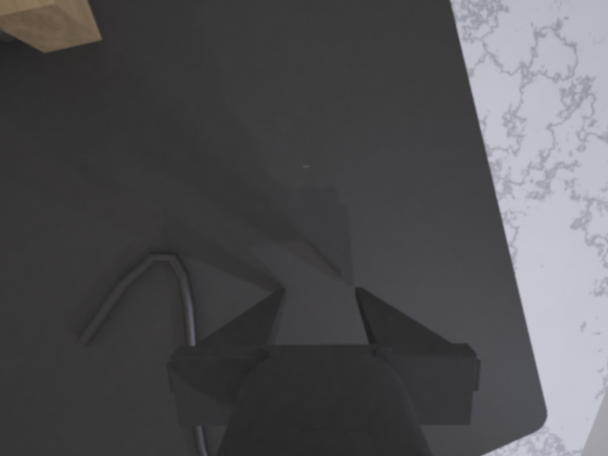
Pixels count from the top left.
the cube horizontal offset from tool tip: left by 10.0 cm
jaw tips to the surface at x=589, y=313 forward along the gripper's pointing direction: 2.6 cm
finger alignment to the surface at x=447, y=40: right by 6.2 cm and up by 12.7 cm
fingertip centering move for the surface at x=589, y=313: right by 17.2 cm and down by 2.5 cm
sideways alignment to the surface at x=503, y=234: right by 10.5 cm
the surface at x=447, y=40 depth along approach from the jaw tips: 1.1 cm
